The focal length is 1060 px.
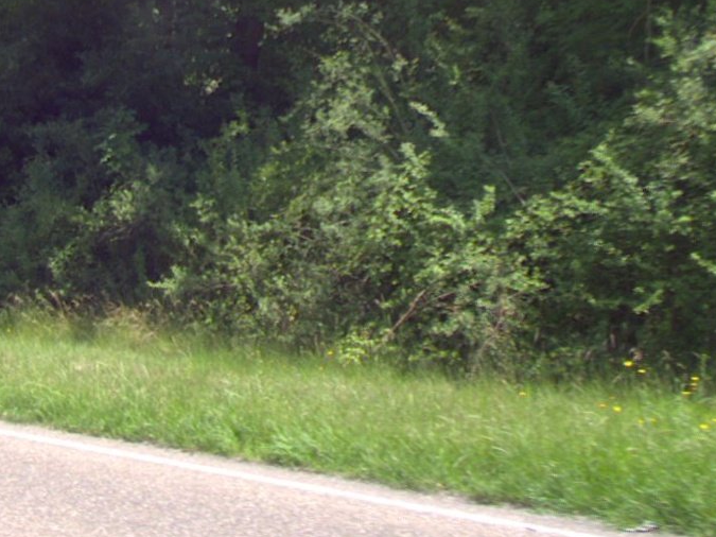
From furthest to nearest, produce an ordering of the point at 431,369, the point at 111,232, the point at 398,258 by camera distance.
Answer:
the point at 111,232 → the point at 398,258 → the point at 431,369

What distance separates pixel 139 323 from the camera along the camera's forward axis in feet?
38.9

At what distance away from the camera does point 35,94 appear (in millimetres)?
16254

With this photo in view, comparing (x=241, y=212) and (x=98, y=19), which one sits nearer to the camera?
(x=241, y=212)

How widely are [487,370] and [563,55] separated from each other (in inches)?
219

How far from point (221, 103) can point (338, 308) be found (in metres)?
5.20

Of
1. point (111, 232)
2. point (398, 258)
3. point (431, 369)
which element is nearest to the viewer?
point (431, 369)

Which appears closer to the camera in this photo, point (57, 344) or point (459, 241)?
point (459, 241)

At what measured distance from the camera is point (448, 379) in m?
9.33

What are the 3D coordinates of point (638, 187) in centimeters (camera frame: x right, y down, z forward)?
(271, -81, 1168)

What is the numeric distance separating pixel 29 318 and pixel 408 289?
4.37m

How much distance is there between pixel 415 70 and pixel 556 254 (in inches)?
145

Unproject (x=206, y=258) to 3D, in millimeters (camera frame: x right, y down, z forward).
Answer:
(-1742, -108, 12319)

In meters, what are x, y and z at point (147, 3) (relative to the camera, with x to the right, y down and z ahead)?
(-3.35, -4.20, 16.88)

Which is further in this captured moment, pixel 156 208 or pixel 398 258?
pixel 156 208

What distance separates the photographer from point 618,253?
1018cm

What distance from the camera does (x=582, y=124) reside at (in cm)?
1245

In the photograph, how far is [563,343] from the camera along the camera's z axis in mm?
9824

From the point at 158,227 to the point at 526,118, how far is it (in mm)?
4189

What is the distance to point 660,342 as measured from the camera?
31.0 ft

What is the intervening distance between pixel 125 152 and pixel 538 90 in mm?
4853

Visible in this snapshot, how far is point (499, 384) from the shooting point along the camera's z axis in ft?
31.2

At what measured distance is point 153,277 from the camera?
12.9 metres
